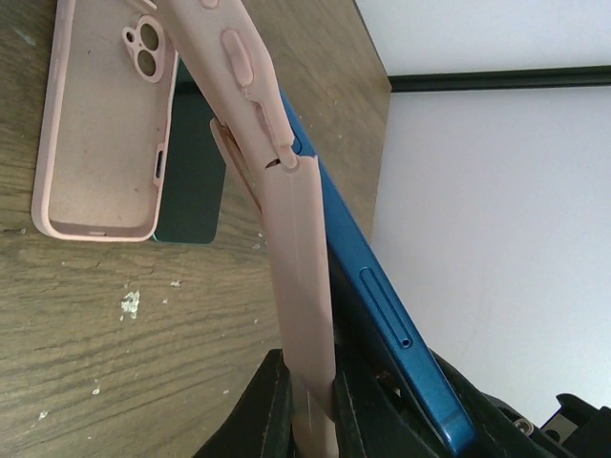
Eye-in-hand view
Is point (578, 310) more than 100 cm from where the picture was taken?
no
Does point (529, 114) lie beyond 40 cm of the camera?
yes
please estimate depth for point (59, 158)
roughly 20.2 cm
